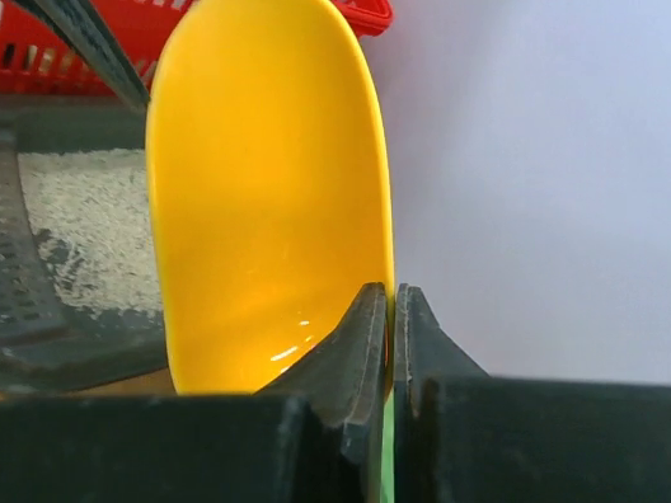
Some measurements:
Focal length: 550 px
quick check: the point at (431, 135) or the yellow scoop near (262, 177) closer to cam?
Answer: the yellow scoop near (262, 177)
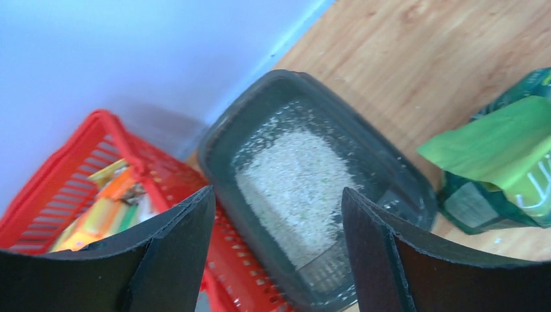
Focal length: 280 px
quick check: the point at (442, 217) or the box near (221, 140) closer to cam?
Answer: the point at (442, 217)
